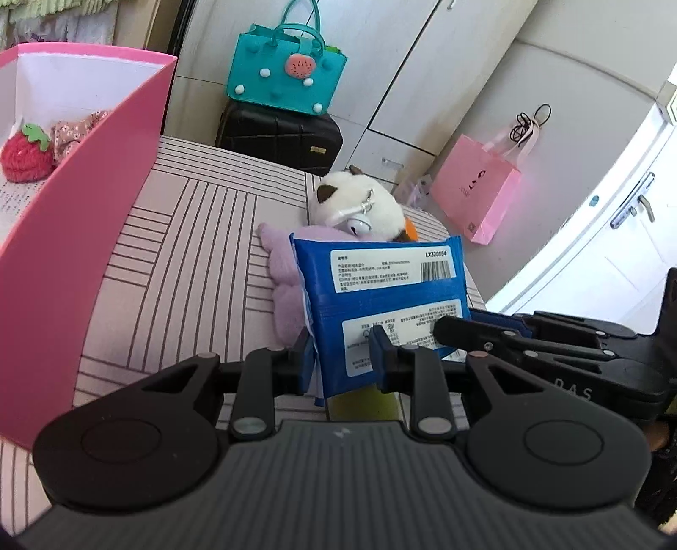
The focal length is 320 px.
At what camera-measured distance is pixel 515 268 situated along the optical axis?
809 millimetres

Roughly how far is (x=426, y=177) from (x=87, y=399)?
1299mm

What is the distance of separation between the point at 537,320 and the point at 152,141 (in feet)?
1.12

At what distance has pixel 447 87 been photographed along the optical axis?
3.288ft

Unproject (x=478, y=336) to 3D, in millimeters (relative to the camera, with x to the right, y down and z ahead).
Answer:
(74, 40, 155)

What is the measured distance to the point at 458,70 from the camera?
37.40 inches

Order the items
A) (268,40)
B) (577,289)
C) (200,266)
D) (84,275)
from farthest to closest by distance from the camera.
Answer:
(577,289) > (268,40) > (200,266) > (84,275)

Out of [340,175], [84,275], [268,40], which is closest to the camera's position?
[84,275]

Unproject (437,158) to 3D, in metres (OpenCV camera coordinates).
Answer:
(0.404, -0.429, 1.230)

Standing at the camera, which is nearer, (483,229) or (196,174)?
(196,174)

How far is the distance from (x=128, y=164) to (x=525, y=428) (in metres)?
0.25

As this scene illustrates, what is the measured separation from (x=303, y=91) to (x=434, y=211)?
0.66 metres

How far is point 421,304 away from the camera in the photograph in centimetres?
18.3

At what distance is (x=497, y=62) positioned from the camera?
92.8 centimetres

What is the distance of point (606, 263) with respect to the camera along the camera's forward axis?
77.4 centimetres

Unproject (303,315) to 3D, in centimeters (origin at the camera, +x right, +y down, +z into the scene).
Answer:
(-2.4, 3.5, 20.3)

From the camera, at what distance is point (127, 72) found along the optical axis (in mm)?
196

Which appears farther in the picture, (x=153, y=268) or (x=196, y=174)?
(x=196, y=174)

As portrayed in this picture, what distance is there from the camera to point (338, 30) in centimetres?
79.6

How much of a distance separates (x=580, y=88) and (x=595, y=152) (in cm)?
23.5

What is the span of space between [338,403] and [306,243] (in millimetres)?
99

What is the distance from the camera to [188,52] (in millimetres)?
736

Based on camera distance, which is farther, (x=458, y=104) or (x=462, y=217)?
(x=458, y=104)
